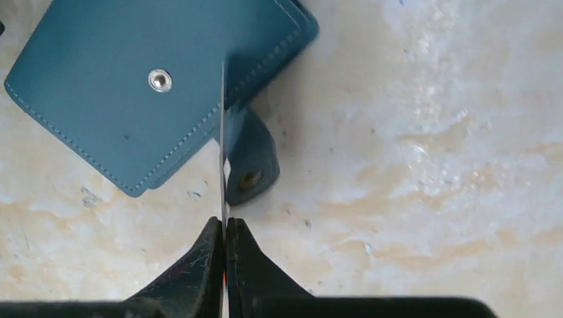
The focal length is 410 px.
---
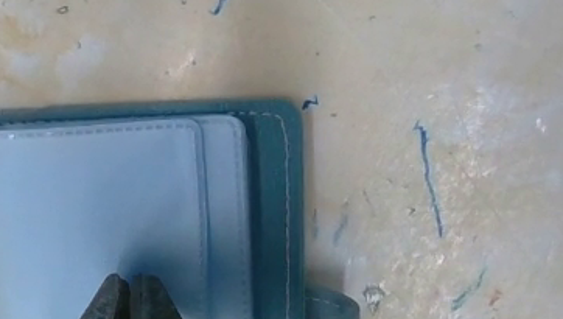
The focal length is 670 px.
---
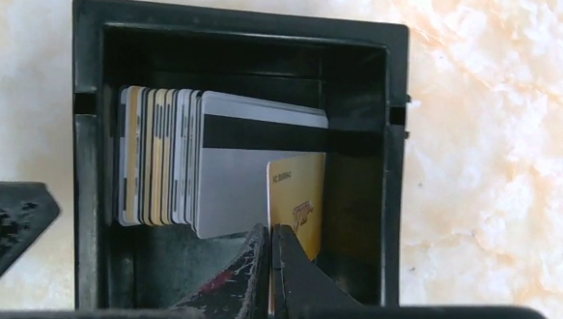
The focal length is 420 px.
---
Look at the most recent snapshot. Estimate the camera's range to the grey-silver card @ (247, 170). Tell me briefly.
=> Estimated at 17.6 cm.
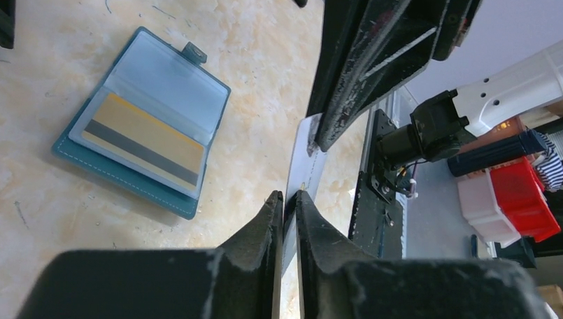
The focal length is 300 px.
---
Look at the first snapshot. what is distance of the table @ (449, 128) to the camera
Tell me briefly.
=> Around 16.2 cm.
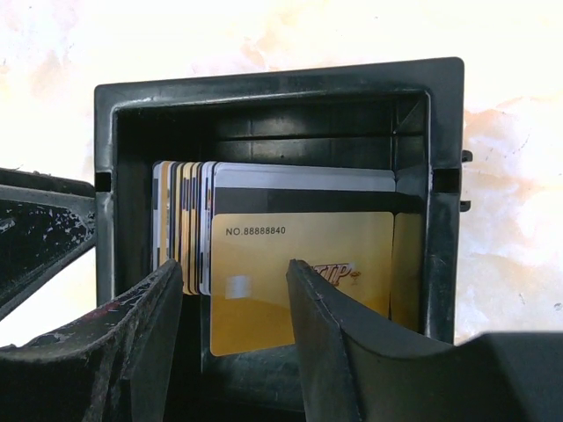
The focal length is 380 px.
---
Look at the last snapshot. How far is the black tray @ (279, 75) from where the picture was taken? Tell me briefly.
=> Roughly 12.1 cm from the viewpoint.
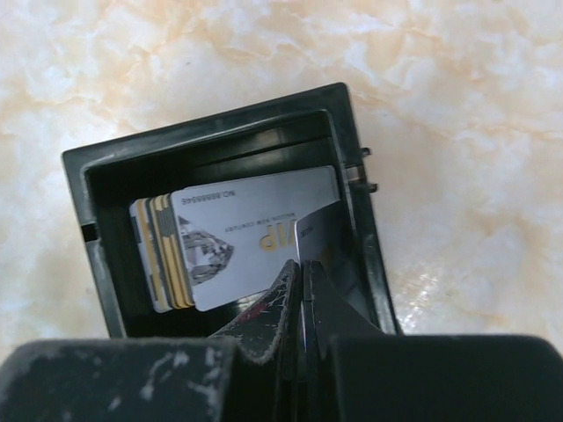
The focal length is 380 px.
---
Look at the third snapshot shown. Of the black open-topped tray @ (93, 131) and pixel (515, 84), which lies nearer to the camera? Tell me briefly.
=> The black open-topped tray @ (93, 131) is in front.
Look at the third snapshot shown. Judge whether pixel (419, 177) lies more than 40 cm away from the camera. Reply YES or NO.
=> NO
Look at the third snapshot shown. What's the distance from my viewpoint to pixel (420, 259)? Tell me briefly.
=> That's 25.5 cm.
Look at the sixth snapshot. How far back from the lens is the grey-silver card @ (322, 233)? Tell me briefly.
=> The camera is 15.6 cm from the grey-silver card @ (322, 233).
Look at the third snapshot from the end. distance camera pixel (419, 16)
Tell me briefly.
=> Depth: 14.3 cm.
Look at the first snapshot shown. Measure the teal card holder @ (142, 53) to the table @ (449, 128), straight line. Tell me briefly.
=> Looks like 11.8 cm.
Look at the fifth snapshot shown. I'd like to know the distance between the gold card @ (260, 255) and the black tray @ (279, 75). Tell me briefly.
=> I'd say 6.4 cm.
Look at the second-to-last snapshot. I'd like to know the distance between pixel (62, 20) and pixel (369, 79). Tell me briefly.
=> Estimated: 20.0 cm.
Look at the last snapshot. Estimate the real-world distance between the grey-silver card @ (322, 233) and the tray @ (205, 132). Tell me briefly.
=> Looks like 6.2 cm.
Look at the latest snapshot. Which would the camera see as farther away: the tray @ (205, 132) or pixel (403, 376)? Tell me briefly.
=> It's the tray @ (205, 132).
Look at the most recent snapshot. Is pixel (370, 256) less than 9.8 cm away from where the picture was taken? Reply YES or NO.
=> NO
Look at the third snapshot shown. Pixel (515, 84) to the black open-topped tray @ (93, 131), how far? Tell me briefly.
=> 24.9 cm or so.
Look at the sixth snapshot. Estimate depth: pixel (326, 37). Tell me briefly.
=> 21.6 cm, roughly.
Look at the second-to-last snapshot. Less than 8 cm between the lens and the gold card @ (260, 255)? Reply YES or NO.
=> NO
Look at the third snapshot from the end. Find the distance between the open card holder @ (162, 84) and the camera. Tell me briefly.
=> Roughly 26.6 cm from the viewpoint.
